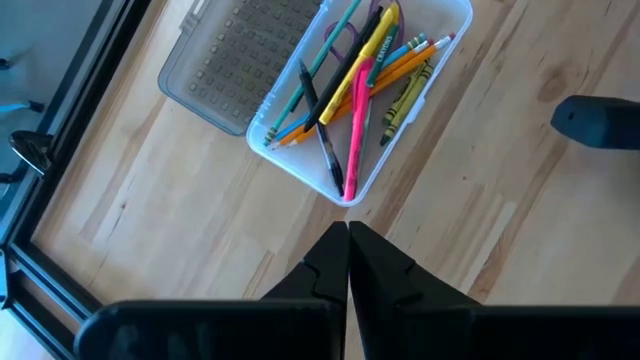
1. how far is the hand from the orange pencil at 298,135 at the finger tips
0.237 metres, roughly.
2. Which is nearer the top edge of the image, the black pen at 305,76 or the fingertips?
The black pen at 305,76 is closer to the top edge than the fingertips.
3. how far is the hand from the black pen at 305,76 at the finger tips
0.251 metres, roughly.
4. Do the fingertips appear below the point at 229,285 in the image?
No.
